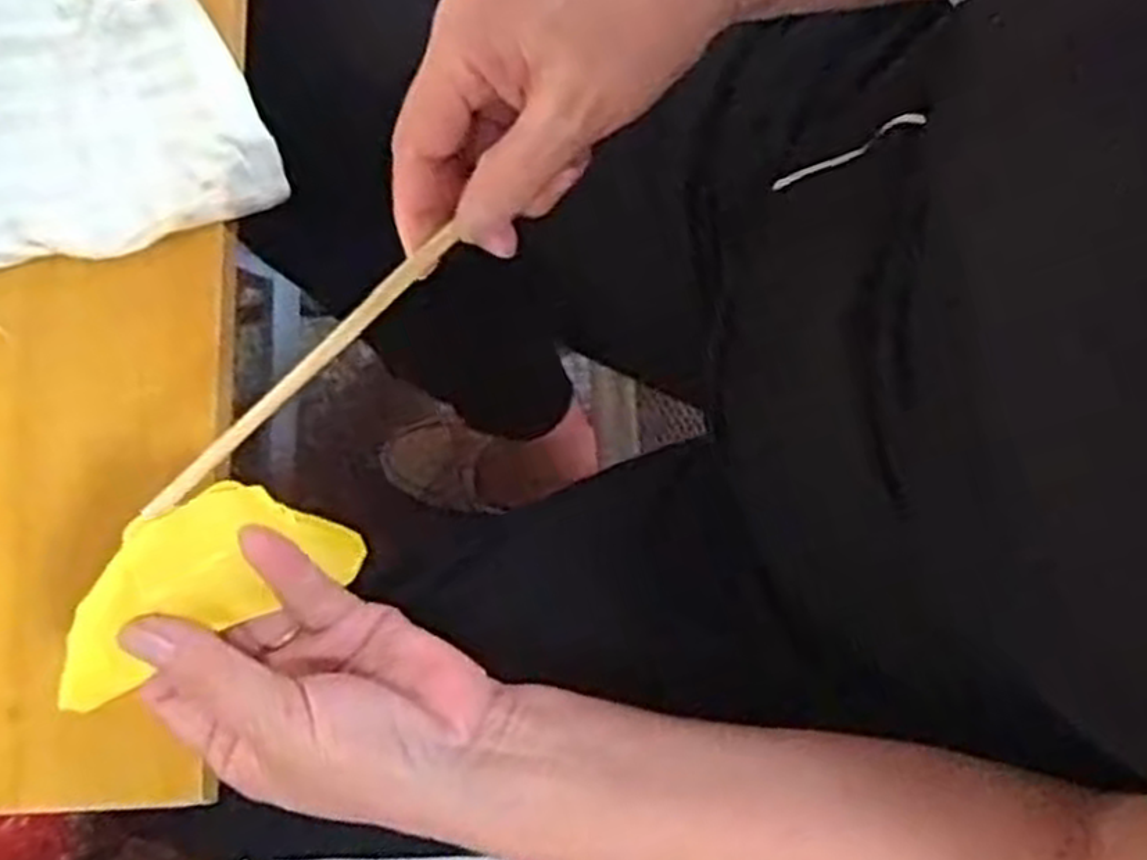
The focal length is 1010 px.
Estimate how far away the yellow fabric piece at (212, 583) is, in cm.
33.3
